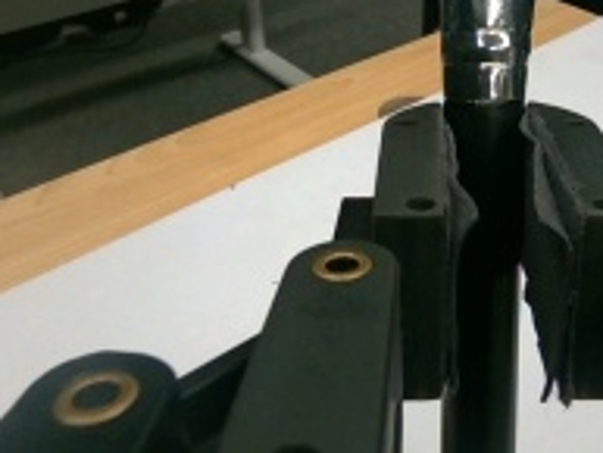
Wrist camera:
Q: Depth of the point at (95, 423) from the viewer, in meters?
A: Around 0.062 m
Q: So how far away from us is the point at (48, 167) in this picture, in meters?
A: Around 1.576 m
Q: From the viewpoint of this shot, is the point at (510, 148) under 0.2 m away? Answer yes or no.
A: Yes
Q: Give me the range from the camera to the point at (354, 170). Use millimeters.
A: Around 389 mm
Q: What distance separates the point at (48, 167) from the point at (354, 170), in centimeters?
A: Around 131.5 cm
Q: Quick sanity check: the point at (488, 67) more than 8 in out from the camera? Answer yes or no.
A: No
